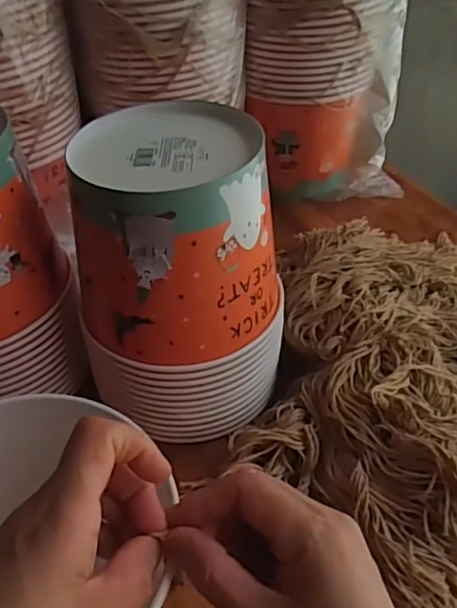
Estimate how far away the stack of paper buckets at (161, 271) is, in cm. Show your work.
Endpoints: (163, 103), (194, 442)
Actual span ≈ 26.1 cm
Span in pixels = sqrt((194 - 163)^2 + (442 - 103)^2) = 340 px
Focal length ≈ 570 px
Distance = focal length * actual span / span in pixels = 570 * 26.1 / 340 = 43.8 cm
